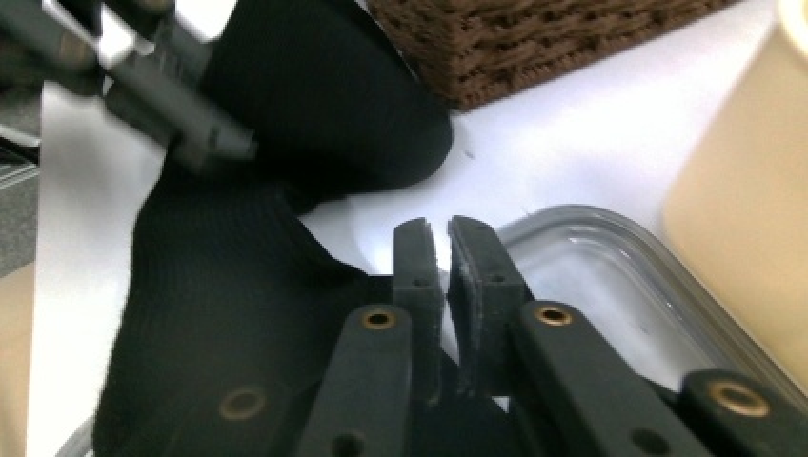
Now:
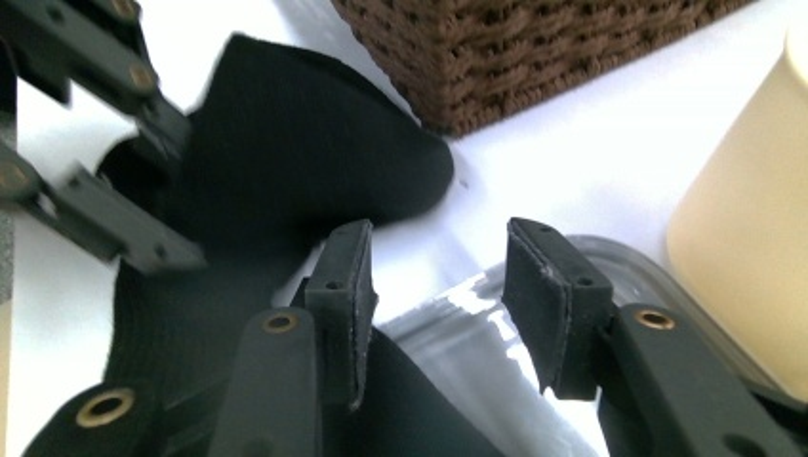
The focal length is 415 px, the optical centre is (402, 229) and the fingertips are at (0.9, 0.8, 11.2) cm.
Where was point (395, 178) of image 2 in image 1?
[401, 145]
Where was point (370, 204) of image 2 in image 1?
[372, 162]
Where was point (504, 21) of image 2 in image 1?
out of view
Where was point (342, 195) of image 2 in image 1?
[351, 144]
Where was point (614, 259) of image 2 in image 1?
[612, 229]
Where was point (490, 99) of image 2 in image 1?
[498, 74]
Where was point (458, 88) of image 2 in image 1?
[466, 60]
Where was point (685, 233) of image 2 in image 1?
[680, 206]
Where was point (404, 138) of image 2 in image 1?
[412, 102]
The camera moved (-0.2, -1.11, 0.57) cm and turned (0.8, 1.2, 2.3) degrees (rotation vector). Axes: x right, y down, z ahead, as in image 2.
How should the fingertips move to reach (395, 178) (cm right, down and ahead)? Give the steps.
Same point in image 1: (401, 145)
Lens distortion: small
Without the rotation = (401, 145) rotated by (-0.8, -1.2, -2.3) degrees = (389, 151)
Disparity in y = 151 − 178 = -27 px
Pixels from centre = 151 − 229 = -78 px
Depth = (focal length × move down − pixels from centre × move ahead) / disparity = (415 × (-1.11) − (-78) × 0.57) / (-27) = (-460.65 − (-44.46)) / (-27) = -416.19 / (-27) = 15.4 cm
Right of the camera = (x − centre x) × depth / focal length = (395 − 402) × 15.4 / 415 = -0.3 cm
Down from the camera = (y − centre y) × depth / focal length = (178 − 229) × 15.4 / 415 = -1.9 cm
From the fingertips = (right, down, depth) − fingertips = (-0.3, -1.9, 15.4) − (0.9, 0.8, 11.2) = (-1.2, -2.7, 4.2) cm
If I closed now, would that point be between the fingertips? no
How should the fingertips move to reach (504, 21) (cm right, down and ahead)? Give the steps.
Same point in image 1: out of view, so can't triangulate
Depth by eye ≈ 14.2 cm
Right of the camera = (x − centre x) × depth / focal length = (504 − 402) × 14.2 / 415 = 3.5 cm
Down from the camera = (y − centre y) × depth / focal length = (21 − 229) × 14.2 / 415 = -7.1 cm
From the fingertips = (right, down, depth) − fingertips = (3.5, -7.1, 14.2) − (0.9, 0.8, 11.2) = (2.6, -7.9, 3.0) cm
If I closed now, would that point be between the fingertips? no
